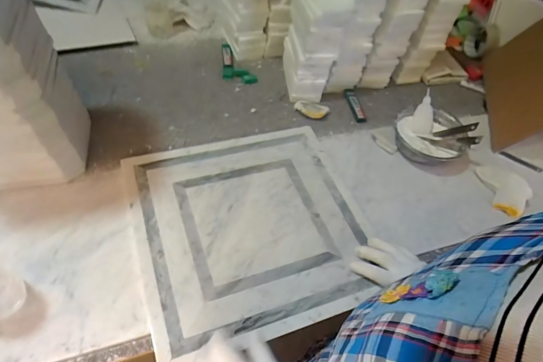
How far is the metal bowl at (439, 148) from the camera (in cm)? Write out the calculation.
Edges: (397, 147), (468, 147)
Physical size ≈ 15.7 cm
Size in the image = 468 − 397 = 71 px
Focal length ≈ 300 px
Distance = focal length × physical size / size in the image = 300 × 15.7 / 71 = 66.3 cm
